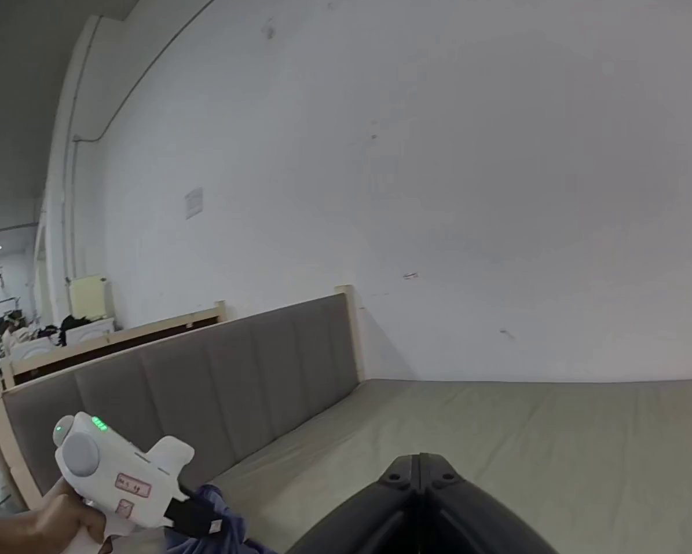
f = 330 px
**Question:** The surface at (x=256, y=226) is less than 870 millimeters from camera, true? Write 1 for yes and 0 for no.
**Answer:** 0

**Question:** Along the viewing direction, how far away is the surface at (x=652, y=100) (millimeters)? A rough figure will do.
**Answer:** around 610 millimeters

**Question:** For this image, determine the depth of the surface at (x=292, y=92). I need it in millimeters. A rough figure will do.
**Answer:** around 1424 millimeters

**Question:** Could you estimate how far the surface at (x=417, y=74) is from the camera (millimeters)? A rough figure will do.
**Answer:** around 1072 millimeters

**Question:** What's the 3D distance the surface at (x=652, y=100) to the surface at (x=417, y=74) (millimeters)? A rough figure will do.
**Answer:** around 815 millimeters

**Question:** Determine whether the surface at (x=549, y=310) is positioned farther from the camera than the surface at (x=441, y=145). Write 1 for yes and 0 for no.
**Answer:** 0

**Question:** From the camera, how far is the surface at (x=589, y=76) (millimeters)? A rough figure will do.
**Answer:** around 723 millimeters

**Question:** I'm wondering how far the surface at (x=549, y=310) is from the surface at (x=256, y=226). I need it in millimeters. A rough figure will do.
**Answer:** around 1339 millimeters

